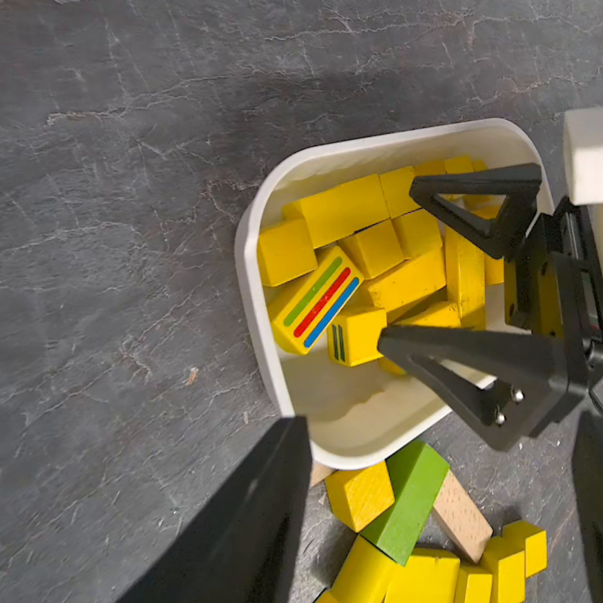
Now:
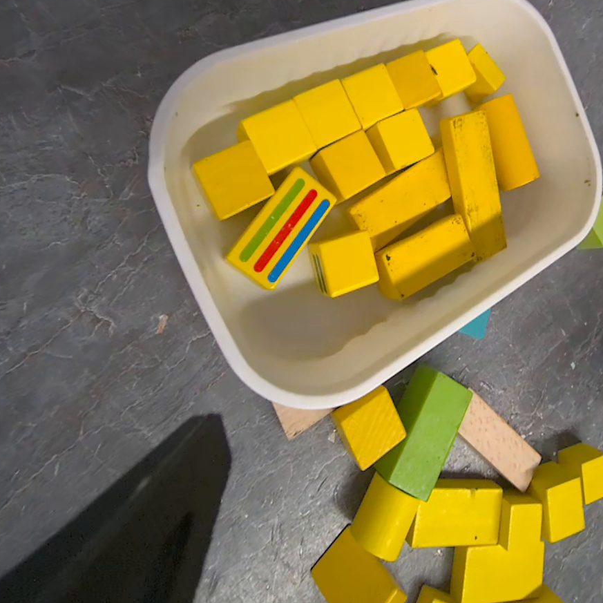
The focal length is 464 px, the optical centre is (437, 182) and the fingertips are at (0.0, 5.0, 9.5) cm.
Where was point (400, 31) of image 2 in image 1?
[430, 145]
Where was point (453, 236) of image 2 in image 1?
[448, 321]
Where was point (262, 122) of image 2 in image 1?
[315, 203]
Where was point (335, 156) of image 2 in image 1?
[366, 239]
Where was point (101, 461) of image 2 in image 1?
[117, 510]
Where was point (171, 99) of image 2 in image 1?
[271, 182]
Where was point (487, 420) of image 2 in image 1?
[453, 492]
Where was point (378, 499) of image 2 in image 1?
[362, 561]
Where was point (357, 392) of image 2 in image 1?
[376, 456]
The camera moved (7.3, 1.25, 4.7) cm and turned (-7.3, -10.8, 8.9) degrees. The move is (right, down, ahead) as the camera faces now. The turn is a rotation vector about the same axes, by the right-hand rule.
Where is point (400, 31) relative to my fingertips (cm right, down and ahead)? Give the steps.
Match in image 1: (430, 145)
Lens distortion: small
Without the rotation = (430, 145) rotated by (7.3, 10.8, -8.9) degrees = (508, 78)
Parallax in x = 508 - 400 = 108 px
Pixels from centre = 508 - 437 = 71 px
Depth = (focal length * move right - pixels from centre * move ahead) / parallax = (464 * 7.3 - 71 * 4.7) / 108 = (3387.2 - 333.7) / 108 = 3053.5 / 108 = 28.3 cm
Right of the camera: about -2.3 cm
Down from the camera: about -8.7 cm
From the fingertips = (right, down, depth) - fingertips = (-2.3, -8.7, 28.3) - (0.0, 5.0, 9.5) = (-2.3, -13.7, 18.8) cm
Between the fingers? no
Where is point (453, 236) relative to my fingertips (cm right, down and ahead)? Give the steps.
Match in image 1: (448, 321)
Lens distortion: small
Without the rotation = (448, 321) rotated by (7.3, 10.8, -8.9) degrees = (552, 251)
Parallax in x = 552 - 453 = 99 px
Pixels from centre = 552 - 437 = 115 px
Depth = (focal length * move right - pixels from centre * move ahead) / parallax = (464 * 7.3 - 115 * 4.7) / 99 = (3387.2 - 540.5) / 99 = 2846.7 / 99 = 28.8 cm
Right of the camera: about 1.0 cm
Down from the camera: about 3.1 cm
From the fingertips = (right, down, depth) - fingertips = (1.0, 3.1, 28.8) - (0.0, 5.0, 9.5) = (1.0, -1.9, 19.3) cm
Between the fingers? no
